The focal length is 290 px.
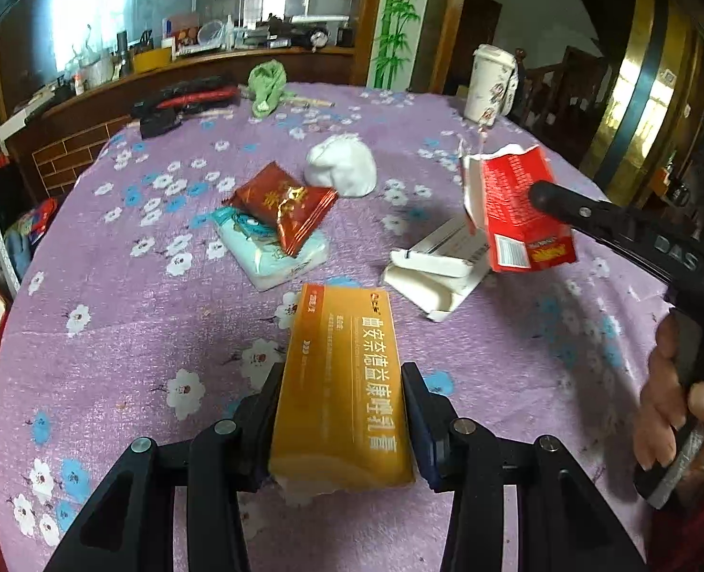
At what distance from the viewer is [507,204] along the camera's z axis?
0.533 feet

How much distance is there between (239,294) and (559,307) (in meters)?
0.25

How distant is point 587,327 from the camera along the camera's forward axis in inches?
7.54

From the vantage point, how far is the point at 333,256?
204 mm

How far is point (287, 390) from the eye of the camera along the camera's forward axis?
8.9 cm

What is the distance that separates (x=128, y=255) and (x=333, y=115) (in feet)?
1.20

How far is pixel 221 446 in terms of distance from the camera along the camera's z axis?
0.06 metres

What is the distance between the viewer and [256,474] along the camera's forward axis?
0.06m

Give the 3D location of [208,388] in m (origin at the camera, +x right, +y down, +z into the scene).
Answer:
(-0.074, 0.053, 0.132)

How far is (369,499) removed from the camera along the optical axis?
0.11m

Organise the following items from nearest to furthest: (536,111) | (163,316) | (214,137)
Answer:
1. (163,316)
2. (214,137)
3. (536,111)

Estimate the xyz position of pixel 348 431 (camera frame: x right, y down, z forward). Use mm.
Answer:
(-1, 42, 78)

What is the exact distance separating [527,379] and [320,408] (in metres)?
0.14

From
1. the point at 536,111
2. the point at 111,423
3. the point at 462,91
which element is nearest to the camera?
the point at 111,423

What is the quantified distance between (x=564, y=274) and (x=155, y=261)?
355 millimetres

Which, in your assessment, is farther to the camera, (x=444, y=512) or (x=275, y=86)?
(x=275, y=86)

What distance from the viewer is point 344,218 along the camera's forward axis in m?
0.23

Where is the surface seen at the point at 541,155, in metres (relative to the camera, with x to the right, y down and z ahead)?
(0.120, -0.084, 0.144)

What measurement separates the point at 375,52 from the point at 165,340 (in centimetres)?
101.5

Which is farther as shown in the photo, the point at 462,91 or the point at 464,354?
the point at 462,91

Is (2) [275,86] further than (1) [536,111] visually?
No

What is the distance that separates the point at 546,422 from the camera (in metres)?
0.14

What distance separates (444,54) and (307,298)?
36.66 inches
